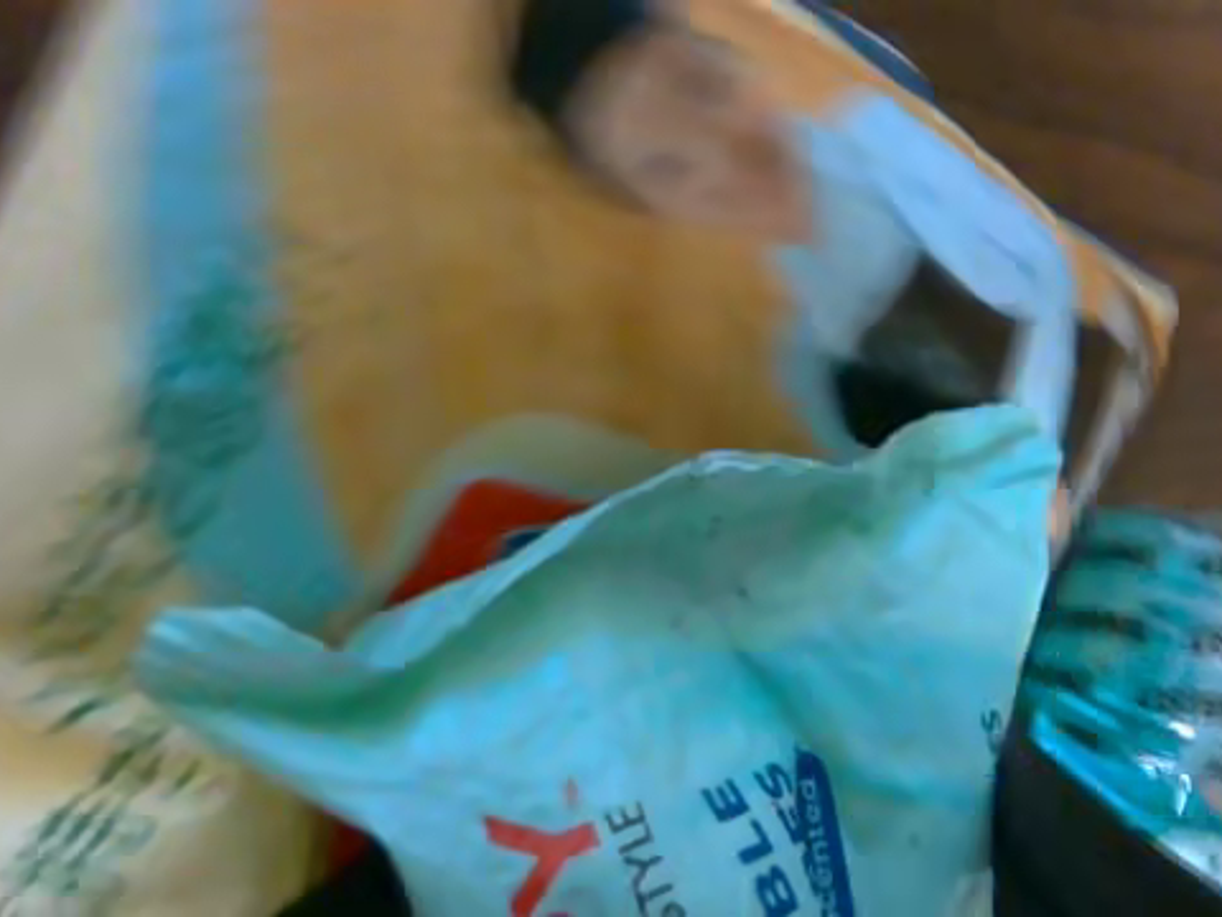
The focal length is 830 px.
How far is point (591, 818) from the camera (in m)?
0.064
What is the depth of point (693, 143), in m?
0.102
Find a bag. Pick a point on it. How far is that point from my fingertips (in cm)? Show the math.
Where the fingertips would meet: pixel (721, 758), depth ≈ 9.5 cm
Bag: pixel (670, 724), depth ≈ 6.7 cm
Ahead = object depth - fingertip depth = 6.7 - 9.5 = -2.8 cm
Right of the fingertips ≈ -0.4 cm
Down from the fingertips ≈ -1.3 cm
Total distance = √(ahead² + right² + down²) = √((-2.8)² + (-0.4)² + (-1.3)²) = 3.1 cm
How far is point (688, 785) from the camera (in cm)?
6.6
